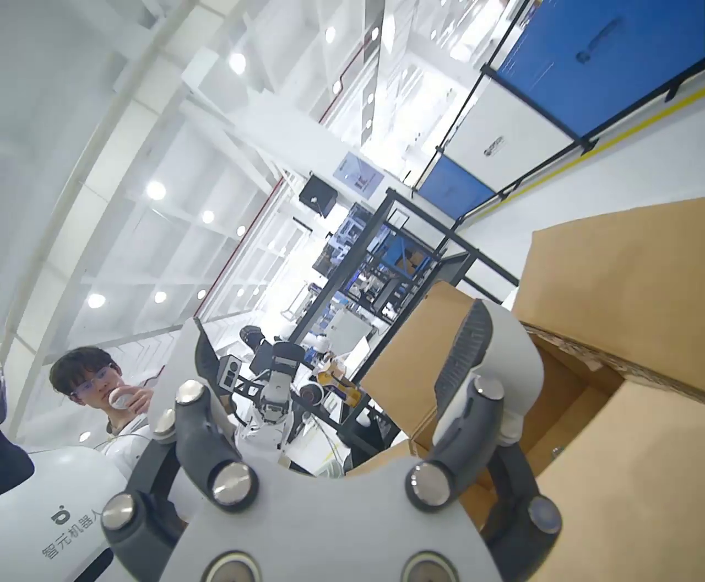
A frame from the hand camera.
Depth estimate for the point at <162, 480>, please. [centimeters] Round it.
7 centimetres

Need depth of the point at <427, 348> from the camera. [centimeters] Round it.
41 centimetres

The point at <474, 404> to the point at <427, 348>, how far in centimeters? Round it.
35 centimetres

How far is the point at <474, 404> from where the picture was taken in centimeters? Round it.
7 centimetres

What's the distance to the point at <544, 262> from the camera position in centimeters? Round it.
31 centimetres

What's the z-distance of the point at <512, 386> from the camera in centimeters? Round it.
8 centimetres

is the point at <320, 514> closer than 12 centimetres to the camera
Yes

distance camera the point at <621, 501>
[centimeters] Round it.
14 centimetres

